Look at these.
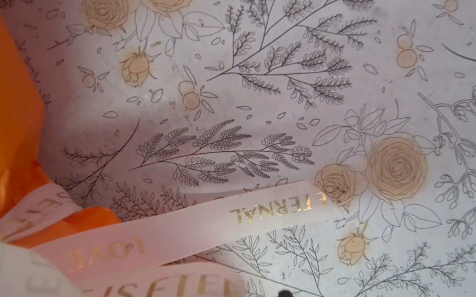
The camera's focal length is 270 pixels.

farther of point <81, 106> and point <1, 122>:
point <81, 106>
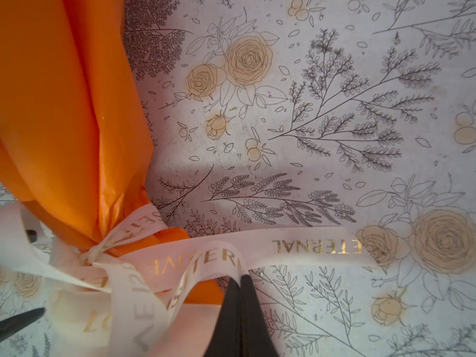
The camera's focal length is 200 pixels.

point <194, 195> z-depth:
0.168 m
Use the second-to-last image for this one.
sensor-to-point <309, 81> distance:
0.170 m
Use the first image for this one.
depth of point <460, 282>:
0.165 m
